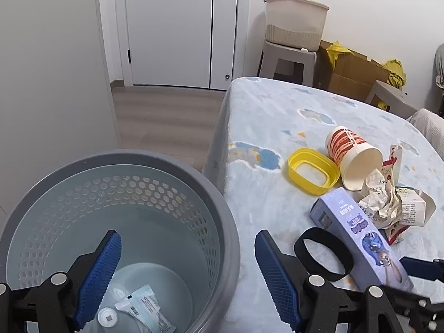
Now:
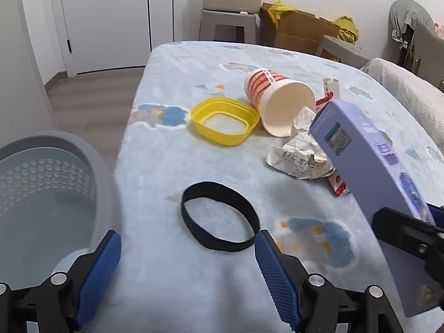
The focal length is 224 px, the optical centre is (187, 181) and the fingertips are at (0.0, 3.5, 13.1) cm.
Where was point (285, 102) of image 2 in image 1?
[363, 164]
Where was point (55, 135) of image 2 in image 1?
[159, 157]
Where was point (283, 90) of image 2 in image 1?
[364, 154]
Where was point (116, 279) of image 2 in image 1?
[235, 300]
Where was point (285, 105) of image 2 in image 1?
[362, 166]
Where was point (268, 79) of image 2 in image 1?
[350, 141]
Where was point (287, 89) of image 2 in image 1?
[367, 153]
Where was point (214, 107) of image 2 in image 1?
[302, 156]
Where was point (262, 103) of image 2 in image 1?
[345, 162]
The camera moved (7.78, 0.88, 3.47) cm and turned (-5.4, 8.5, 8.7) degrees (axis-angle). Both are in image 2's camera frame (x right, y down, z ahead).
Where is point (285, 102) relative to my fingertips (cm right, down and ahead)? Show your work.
Same point in image 1: (363, 164)
Lens distortion: too large to triangulate
Depth by eye ≈ 21.5 cm
Right of the camera ≈ 10.6 cm
Down from the camera ≈ -8.6 cm
From the fingertips = (right, down, depth) − fingertips = (10.6, -8.6, 21.5) − (0.0, 3.5, 13.1) = (10.6, -12.1, 8.4) cm
Between the fingers? no
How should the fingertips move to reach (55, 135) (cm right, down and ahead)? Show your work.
Same point in image 1: (159, 157)
Lens distortion: too large to triangulate
Depth by eye ≈ 21.7 cm
Right of the camera ≈ -14.9 cm
Down from the camera ≈ -5.2 cm
From the fingertips = (right, down, depth) − fingertips = (-14.9, -5.2, 21.7) − (0.0, 3.5, 13.1) = (-14.9, -8.7, 8.6) cm
Between the fingers? no
